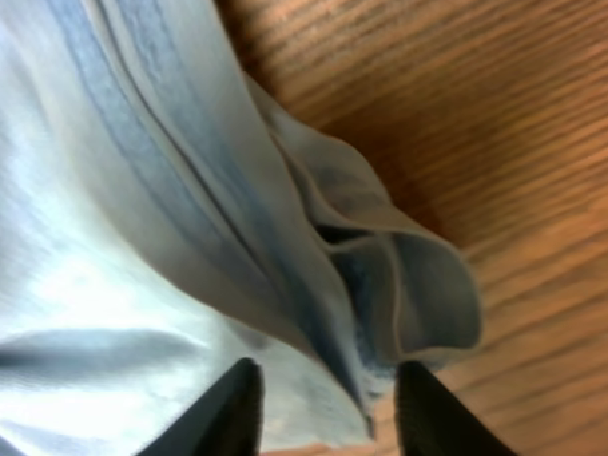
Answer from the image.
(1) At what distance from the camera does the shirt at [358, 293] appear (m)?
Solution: 0.101
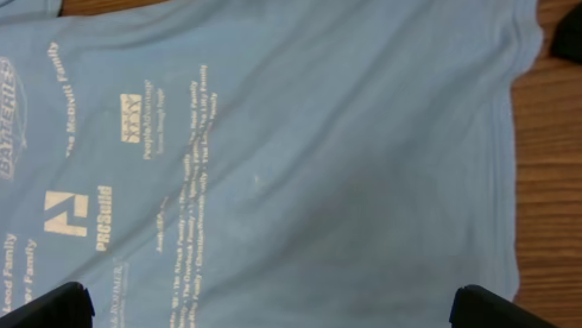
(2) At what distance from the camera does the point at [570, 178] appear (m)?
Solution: 0.280
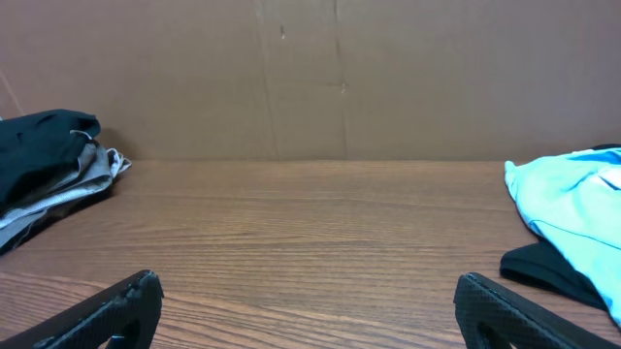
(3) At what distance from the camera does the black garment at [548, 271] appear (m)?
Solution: 0.313
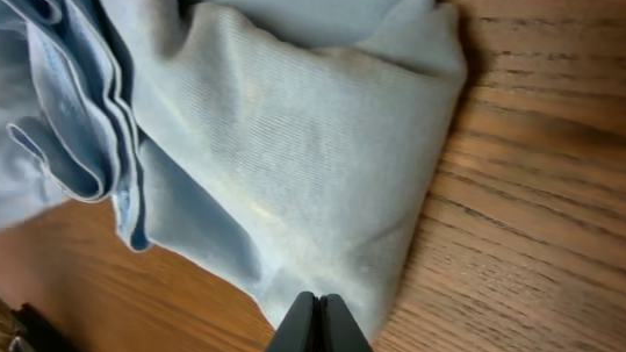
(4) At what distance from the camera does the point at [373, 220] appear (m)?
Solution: 0.129
